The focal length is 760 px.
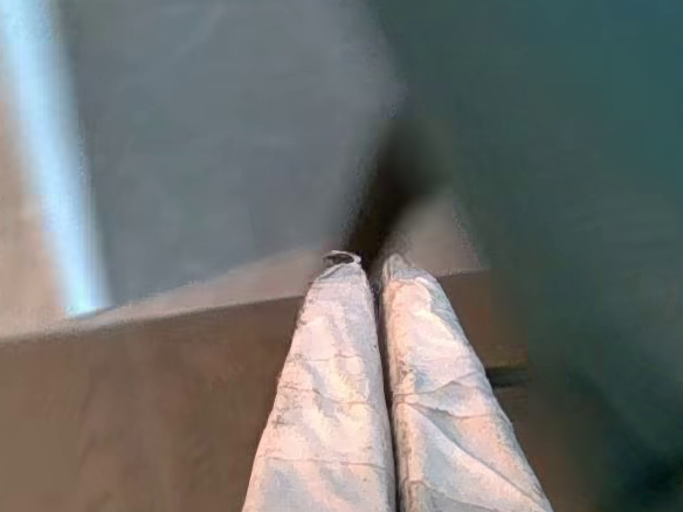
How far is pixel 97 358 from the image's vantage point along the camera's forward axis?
2.654ft

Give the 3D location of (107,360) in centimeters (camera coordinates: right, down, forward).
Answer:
(-25.6, 11.4, 80.9)

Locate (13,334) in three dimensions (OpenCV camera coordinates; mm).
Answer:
(-361, 86, 811)

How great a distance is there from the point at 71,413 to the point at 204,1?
2.478ft

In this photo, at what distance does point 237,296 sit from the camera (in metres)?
0.891

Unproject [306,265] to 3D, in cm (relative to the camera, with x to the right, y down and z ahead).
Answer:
(-4.2, 1.3, 92.8)

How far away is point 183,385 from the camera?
2.649 feet

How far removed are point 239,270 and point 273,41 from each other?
1.509 ft

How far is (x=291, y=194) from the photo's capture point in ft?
3.323

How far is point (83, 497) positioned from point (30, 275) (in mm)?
285

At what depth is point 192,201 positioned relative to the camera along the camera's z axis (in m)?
0.977

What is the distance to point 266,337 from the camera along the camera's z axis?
863mm

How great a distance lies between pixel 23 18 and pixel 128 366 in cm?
38.8

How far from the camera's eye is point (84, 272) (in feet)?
2.564

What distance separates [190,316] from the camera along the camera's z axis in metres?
0.863

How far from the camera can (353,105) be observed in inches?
45.13

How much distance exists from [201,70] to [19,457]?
643 millimetres

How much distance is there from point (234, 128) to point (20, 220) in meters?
0.322
